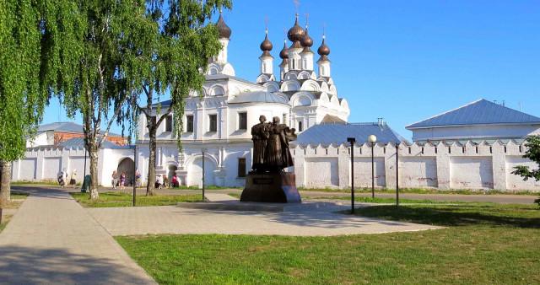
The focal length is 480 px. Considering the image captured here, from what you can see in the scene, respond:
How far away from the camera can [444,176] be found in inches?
1120

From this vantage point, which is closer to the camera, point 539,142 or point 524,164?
point 539,142

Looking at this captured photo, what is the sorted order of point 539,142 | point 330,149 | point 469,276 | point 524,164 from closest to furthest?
point 469,276, point 539,142, point 524,164, point 330,149

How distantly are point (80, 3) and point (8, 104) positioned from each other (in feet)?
27.6

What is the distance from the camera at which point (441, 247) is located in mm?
7273

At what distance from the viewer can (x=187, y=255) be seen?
264 inches

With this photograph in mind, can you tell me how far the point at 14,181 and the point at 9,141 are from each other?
114ft

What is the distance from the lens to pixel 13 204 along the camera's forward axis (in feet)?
55.3

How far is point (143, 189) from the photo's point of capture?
32094 millimetres

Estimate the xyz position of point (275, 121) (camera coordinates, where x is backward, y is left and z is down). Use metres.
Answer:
(-15.45, -0.18, -0.67)

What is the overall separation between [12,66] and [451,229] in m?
10.2

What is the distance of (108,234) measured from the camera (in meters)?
9.02

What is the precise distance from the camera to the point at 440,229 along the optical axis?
9.51 meters

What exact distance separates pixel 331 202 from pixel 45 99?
10395 millimetres

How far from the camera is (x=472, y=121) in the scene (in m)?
34.3

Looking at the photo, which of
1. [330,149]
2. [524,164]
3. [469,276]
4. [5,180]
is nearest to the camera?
[469,276]

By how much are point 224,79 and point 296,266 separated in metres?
31.3

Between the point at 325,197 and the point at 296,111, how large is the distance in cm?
2491

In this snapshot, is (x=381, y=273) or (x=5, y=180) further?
(x=5, y=180)

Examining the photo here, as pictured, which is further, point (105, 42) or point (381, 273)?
point (105, 42)

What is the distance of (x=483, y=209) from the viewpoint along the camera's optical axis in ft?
48.2

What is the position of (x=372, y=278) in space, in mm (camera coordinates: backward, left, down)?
(-5379, -1161, 1543)

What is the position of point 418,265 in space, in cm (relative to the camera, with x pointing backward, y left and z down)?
(-602, -188, 156)
